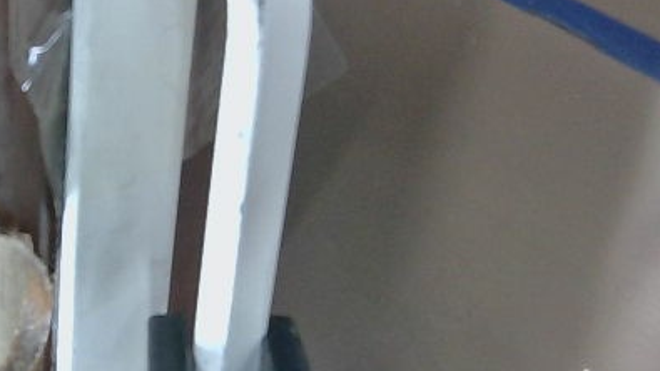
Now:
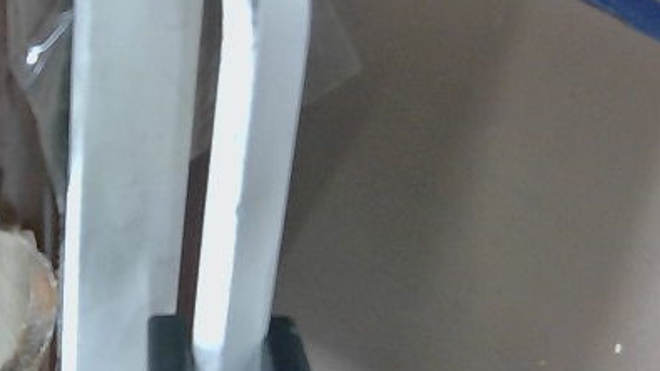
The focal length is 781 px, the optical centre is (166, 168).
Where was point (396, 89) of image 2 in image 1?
[371, 105]
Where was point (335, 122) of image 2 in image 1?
[308, 137]
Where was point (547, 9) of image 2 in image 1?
[521, 29]
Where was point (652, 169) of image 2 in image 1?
[622, 187]
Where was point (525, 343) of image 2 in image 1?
[496, 356]
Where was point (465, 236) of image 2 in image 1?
[438, 251]
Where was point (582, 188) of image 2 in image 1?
[553, 204]
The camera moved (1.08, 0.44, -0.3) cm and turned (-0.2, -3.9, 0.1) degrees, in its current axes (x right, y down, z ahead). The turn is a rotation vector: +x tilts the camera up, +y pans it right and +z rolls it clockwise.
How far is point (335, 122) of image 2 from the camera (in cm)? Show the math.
In image 1: (308, 137)
Lens distortion: small
With the camera's turn undone = (308, 137) rotated by (0.2, 3.9, -0.1) degrees = (364, 133)
Parallax in x = 364 - 335 = 29 px
Pixels from centre = 364 - 166 = 198 px
Depth = (focal length * move right - pixels from centre * move ahead) / parallax = (781 * 1.08 - 198 * (-0.3)) / 29 = (843.48 - (-59.4)) / 29 = 902.88 / 29 = 31.1 cm
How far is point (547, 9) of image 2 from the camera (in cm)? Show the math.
In image 1: (521, 29)
Lens distortion: small
With the camera's turn undone = (521, 29) rotated by (0.2, 3.9, -0.1) degrees = (587, 21)
Parallax in x = 587 - 547 = 40 px
Pixels from centre = 587 - 166 = 421 px
Depth = (focal length * move right - pixels from centre * move ahead) / parallax = (781 * 1.08 - 421 * (-0.3)) / 40 = (843.48 - (-126.3)) / 40 = 969.78 / 40 = 24.2 cm
